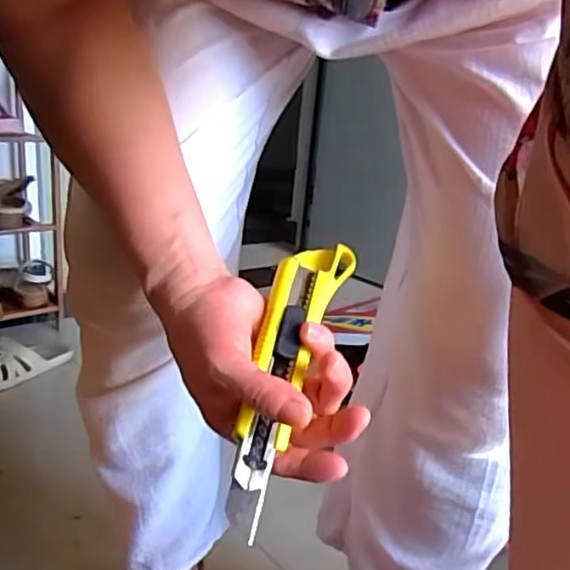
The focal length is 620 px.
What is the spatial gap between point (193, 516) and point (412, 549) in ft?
0.592

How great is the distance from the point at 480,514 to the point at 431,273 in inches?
6.82

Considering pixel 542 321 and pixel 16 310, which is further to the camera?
pixel 16 310

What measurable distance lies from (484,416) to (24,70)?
0.340 meters

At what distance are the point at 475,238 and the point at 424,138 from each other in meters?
0.083

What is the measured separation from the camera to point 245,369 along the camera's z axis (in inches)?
12.25

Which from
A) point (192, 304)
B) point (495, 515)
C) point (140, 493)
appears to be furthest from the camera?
point (140, 493)

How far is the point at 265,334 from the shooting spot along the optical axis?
1.150 feet

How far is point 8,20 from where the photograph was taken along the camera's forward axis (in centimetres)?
35.6

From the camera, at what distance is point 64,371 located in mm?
1305

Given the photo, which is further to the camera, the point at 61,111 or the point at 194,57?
the point at 194,57

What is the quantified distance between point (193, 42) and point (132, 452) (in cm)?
30.1

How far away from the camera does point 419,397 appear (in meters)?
0.416

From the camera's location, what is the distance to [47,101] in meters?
0.365

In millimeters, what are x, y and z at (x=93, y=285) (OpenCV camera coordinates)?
(-134, 1, 431)

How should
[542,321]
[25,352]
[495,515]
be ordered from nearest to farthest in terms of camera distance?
[542,321] → [495,515] → [25,352]

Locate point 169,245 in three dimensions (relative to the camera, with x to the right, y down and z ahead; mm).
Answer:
(-66, -22, 355)

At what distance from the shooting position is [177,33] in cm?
41.8

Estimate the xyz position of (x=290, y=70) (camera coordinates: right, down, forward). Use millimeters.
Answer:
(4, -163, 486)

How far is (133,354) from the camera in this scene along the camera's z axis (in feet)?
1.453

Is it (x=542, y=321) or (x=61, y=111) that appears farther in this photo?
(x=61, y=111)

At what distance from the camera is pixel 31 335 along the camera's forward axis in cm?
125.5

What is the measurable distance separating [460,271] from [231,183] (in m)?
0.174
